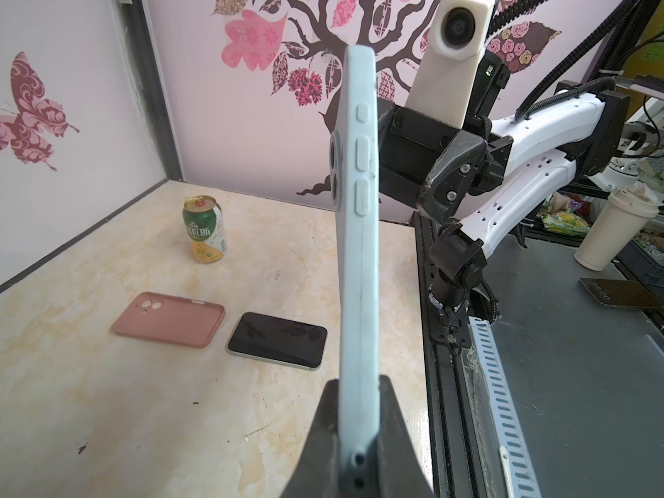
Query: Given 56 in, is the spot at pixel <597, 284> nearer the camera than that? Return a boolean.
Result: True
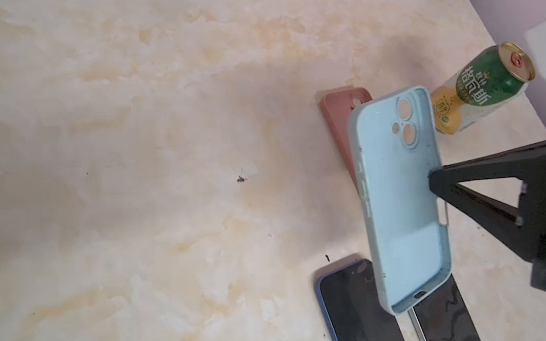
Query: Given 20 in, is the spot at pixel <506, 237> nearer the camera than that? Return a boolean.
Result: True
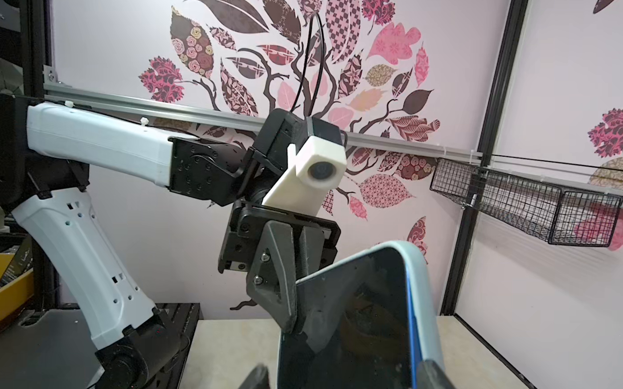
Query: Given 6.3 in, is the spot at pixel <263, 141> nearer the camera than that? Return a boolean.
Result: False
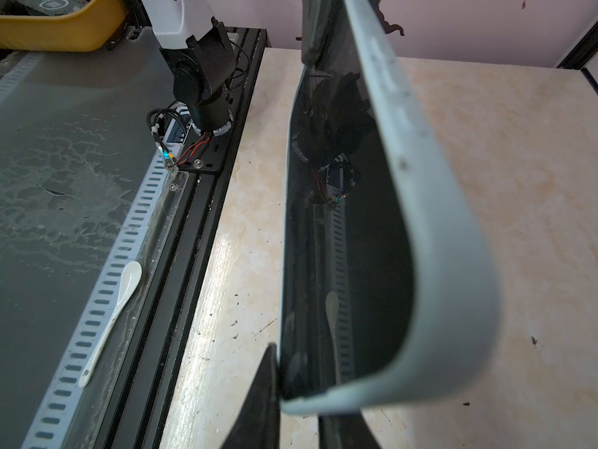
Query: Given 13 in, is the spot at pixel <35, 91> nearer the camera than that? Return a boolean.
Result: False
